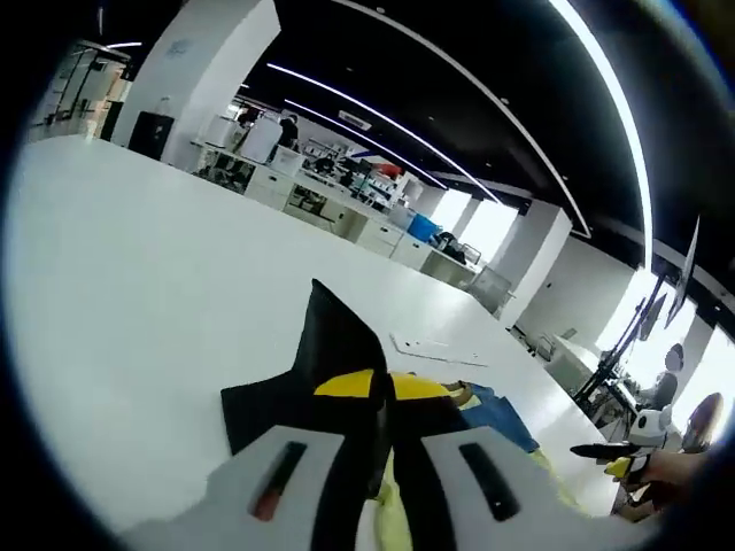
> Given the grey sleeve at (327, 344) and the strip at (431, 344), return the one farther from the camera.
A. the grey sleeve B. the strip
B
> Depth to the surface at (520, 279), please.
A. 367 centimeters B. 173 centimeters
A
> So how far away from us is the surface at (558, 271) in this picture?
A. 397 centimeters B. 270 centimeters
A
